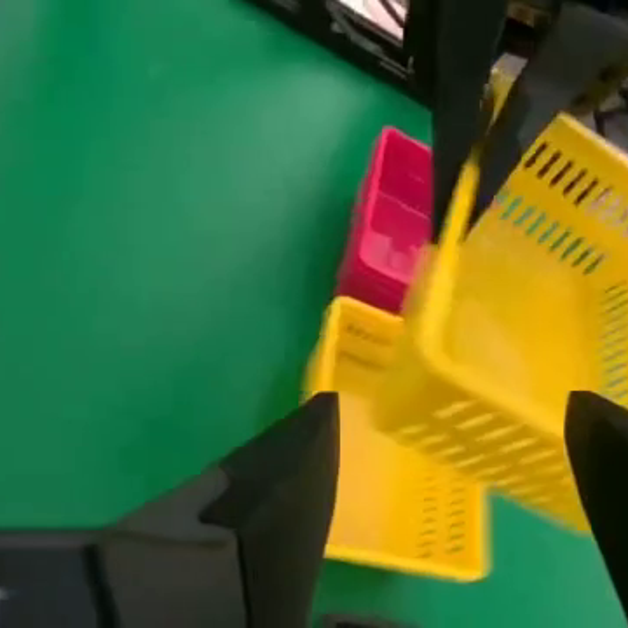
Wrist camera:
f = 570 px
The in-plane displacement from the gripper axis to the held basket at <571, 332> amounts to 64 millimeters right and 38 millimeters down.
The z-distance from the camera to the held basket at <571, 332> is 248 millimeters.
